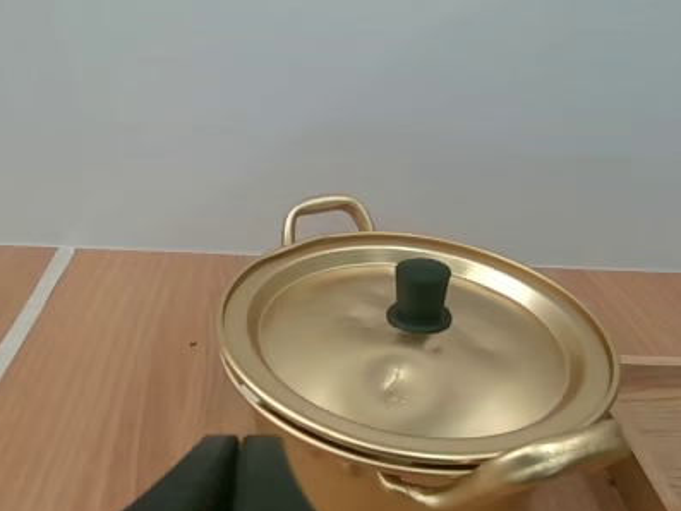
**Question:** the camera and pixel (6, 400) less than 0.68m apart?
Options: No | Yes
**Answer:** Yes

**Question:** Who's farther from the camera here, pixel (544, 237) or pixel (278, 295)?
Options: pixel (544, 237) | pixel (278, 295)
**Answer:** pixel (544, 237)

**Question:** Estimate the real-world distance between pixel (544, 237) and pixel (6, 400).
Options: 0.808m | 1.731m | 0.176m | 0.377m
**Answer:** 0.377m

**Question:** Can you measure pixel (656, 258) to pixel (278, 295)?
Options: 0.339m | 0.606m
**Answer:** 0.339m

